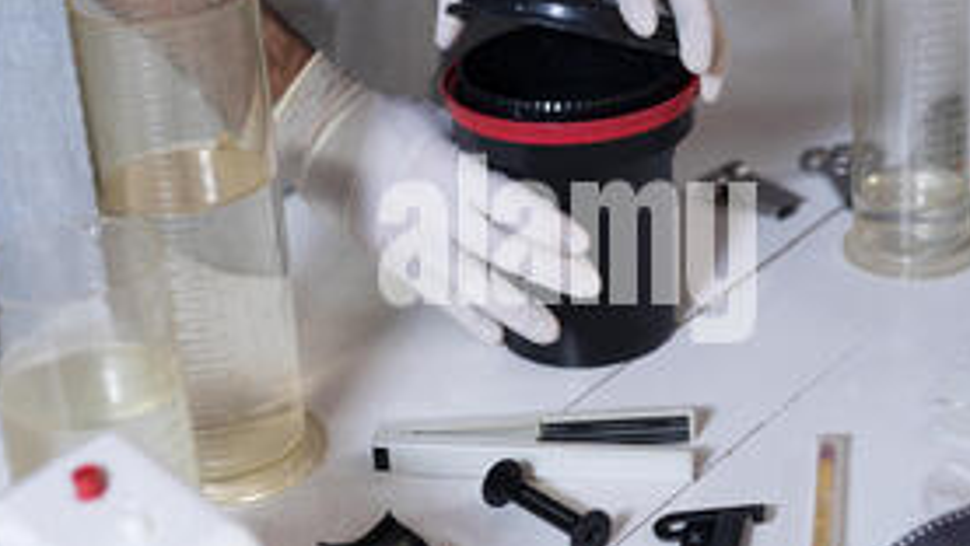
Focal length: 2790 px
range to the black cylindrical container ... 1.57 metres
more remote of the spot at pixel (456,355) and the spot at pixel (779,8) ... the spot at pixel (779,8)
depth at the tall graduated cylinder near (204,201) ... 1.53 metres
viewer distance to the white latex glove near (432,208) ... 1.64 metres
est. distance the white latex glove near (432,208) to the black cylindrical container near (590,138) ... 0.12 metres
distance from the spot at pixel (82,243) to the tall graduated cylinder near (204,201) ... 0.10 metres
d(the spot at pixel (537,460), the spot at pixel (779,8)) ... 0.66 metres
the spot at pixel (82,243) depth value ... 1.45 metres
